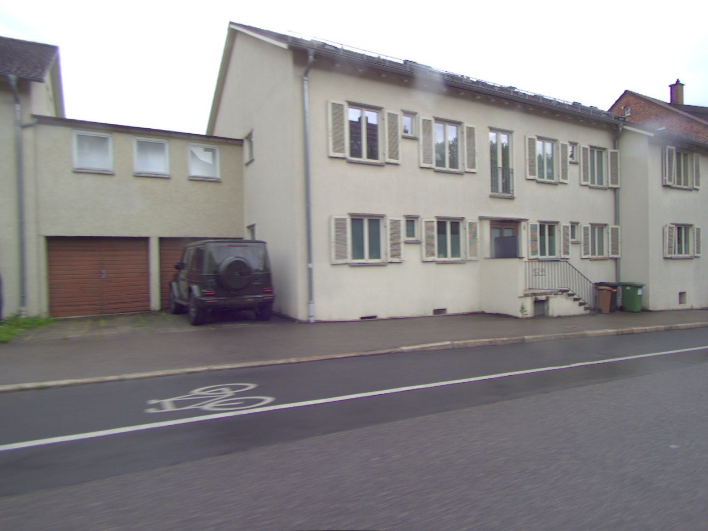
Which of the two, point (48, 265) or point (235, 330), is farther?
point (48, 265)

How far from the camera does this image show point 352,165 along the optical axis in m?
11.6

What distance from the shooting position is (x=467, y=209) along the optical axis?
13.7 metres

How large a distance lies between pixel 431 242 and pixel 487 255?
80.7 inches

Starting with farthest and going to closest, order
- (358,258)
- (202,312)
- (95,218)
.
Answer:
(95,218), (358,258), (202,312)

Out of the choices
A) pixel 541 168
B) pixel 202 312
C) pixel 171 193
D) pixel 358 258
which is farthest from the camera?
pixel 541 168

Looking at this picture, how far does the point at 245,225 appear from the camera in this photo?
1436cm

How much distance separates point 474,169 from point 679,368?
8.50 m

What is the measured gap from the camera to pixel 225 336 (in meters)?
9.82

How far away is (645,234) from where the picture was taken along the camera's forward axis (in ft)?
55.2

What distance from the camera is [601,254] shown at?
1737 cm

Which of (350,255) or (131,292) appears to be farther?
(131,292)

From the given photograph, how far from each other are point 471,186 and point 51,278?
1266 centimetres

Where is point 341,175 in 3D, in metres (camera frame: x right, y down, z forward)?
(-0.32, -2.27, 11.40)

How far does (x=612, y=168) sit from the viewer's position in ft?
57.3

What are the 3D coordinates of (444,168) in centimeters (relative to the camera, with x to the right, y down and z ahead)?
(275, -281, 1330)

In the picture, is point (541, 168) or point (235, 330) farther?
point (541, 168)

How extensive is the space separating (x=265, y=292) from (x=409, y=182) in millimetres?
5179

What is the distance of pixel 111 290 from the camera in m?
12.9

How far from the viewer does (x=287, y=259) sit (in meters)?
11.2

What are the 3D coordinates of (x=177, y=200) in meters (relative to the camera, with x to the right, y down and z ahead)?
(-5.55, -1.98, 13.58)

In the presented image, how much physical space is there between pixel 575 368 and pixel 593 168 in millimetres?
7534

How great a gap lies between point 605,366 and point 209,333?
1539 cm
